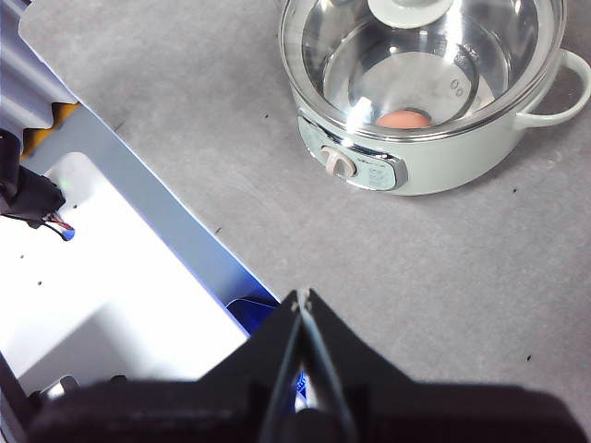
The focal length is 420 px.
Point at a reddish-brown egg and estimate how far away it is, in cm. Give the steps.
Pixel: (404, 120)
Edge pixels: (379, 119), (428, 119)
Size in the image = 428 − 379 = 49 px
Actual size ≈ 5.3 cm
Depth = focal length × actual size / size in the image = 420 × 5.3 / 49 = 45.4 cm
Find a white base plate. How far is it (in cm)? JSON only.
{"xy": [102, 268], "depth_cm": 49.8}
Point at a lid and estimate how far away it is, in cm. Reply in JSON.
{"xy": [480, 55], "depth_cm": 44.3}
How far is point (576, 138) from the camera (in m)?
0.439
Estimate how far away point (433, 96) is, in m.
0.454
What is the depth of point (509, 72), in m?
0.412
